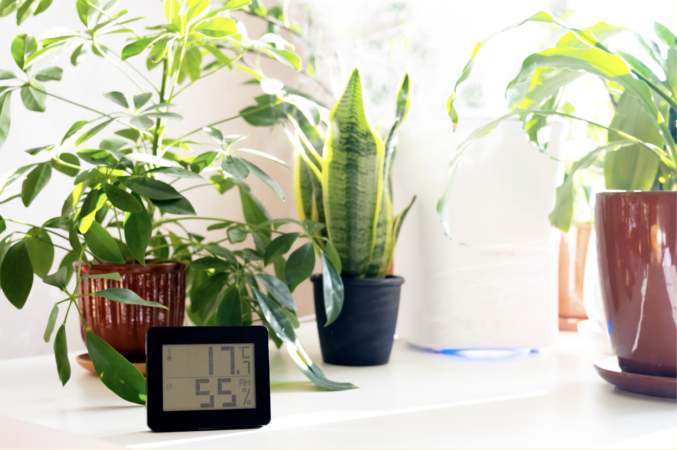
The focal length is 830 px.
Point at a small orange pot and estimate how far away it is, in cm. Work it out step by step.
Pixel: (572, 276)
Edge pixels: (568, 330), (575, 226)
Apparent size = sqrt((575 - 568)**2 + (330 - 226)**2) = 104 px
Physical size ~ 14.8 cm
Distance = focal length * physical size / apparent size = 830 * 14.8 / 104 = 118.1 cm
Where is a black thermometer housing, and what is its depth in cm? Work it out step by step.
Pixel: (206, 377)
Edge pixels: (145, 382), (269, 375)
Apparent size = sqrt((269 - 145)**2 + (382 - 375)**2) = 124 px
Physical size ~ 10.8 cm
Distance = focal length * physical size / apparent size = 830 * 10.8 / 124 = 72.3 cm
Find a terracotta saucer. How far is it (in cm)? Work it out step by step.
Pixel: (90, 365)
Edge pixels: (75, 360), (145, 369)
Apparent size = sqrt((145 - 75)**2 + (369 - 360)**2) = 71 px
Physical size ~ 7.5 cm
Distance = focal length * physical size / apparent size = 830 * 7.5 / 71 = 87.7 cm
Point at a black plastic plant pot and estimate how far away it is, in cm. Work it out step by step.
Pixel: (359, 320)
Edge pixels: (337, 364), (388, 275)
Apparent size = sqrt((388 - 337)**2 + (364 - 275)**2) = 103 px
Physical size ~ 11.6 cm
Distance = focal length * physical size / apparent size = 830 * 11.6 / 103 = 93.5 cm
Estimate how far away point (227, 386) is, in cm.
72.8
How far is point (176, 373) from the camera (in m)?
0.728
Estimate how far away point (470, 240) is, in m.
1.018
